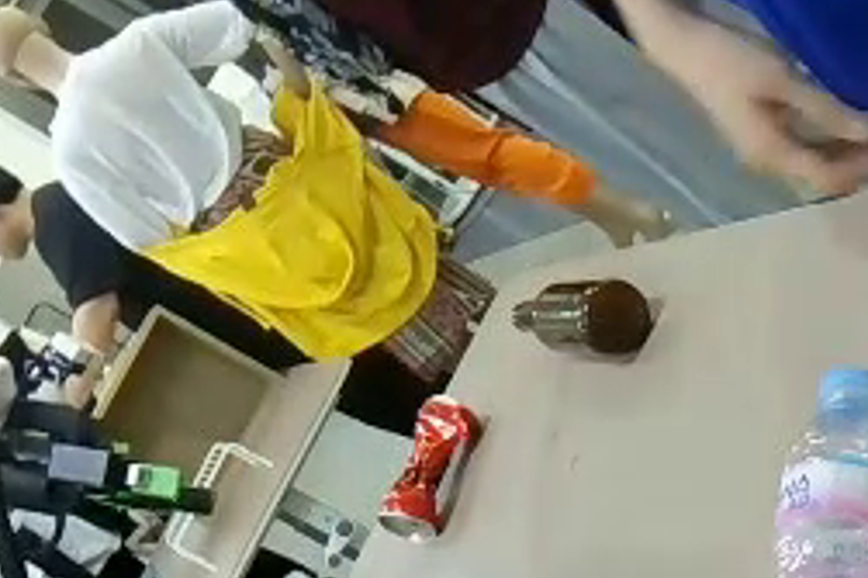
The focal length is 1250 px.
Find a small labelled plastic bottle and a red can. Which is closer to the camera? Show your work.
Small labelled plastic bottle: pixel (842, 500), depth ≈ 49.7 cm
Red can: pixel (451, 430), depth ≈ 107.0 cm
Comparison: 49.7 < 107.0
Closer to the camera: small labelled plastic bottle
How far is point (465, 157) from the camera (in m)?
3.069
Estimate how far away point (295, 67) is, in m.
2.539
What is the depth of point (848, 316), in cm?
64.9
